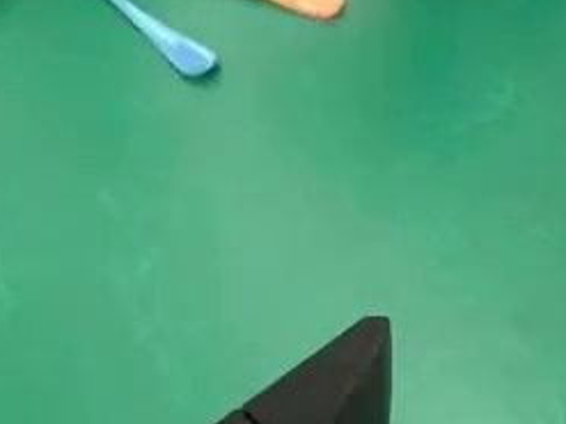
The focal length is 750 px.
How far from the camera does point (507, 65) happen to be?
0.34 m

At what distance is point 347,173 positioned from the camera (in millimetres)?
319

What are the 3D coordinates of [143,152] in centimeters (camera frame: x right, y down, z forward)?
(-5.8, -2.6, 34.4)

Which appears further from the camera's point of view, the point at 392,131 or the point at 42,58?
the point at 42,58

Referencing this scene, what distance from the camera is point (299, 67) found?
361mm

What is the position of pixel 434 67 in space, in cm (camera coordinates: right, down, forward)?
(7.2, -6.8, 34.8)

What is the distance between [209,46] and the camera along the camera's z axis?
14.88 inches

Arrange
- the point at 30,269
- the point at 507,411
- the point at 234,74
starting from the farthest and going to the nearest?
the point at 234,74
the point at 30,269
the point at 507,411

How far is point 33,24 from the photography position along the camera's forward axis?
40.5cm

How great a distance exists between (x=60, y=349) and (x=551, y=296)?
0.18 meters

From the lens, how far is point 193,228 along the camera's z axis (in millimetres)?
315

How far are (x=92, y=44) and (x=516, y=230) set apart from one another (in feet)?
0.74

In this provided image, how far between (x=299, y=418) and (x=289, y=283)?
0.22 meters

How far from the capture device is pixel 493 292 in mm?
273

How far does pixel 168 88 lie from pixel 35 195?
7.6 cm

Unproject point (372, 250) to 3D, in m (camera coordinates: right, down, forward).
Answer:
(0.036, 0.015, 0.293)

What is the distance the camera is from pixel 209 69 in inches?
14.36

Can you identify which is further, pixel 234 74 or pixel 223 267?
pixel 234 74

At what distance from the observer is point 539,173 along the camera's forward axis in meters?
0.30

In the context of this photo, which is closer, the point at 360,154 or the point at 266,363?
the point at 266,363

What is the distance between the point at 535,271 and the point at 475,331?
0.116 ft

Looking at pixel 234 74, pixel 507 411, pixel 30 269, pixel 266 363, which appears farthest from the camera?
pixel 234 74

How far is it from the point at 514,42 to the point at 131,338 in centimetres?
21.9
